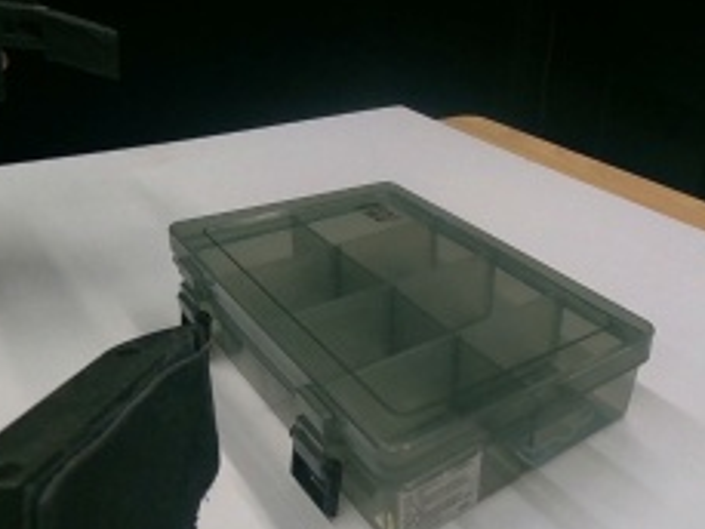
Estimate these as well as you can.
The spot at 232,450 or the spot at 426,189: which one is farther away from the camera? spot at 426,189
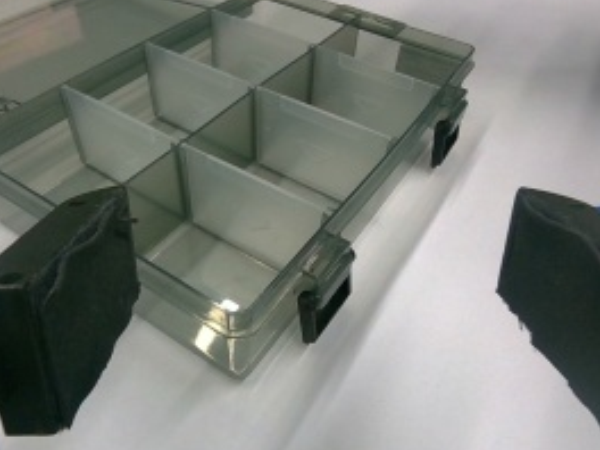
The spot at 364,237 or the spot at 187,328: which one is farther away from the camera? spot at 364,237
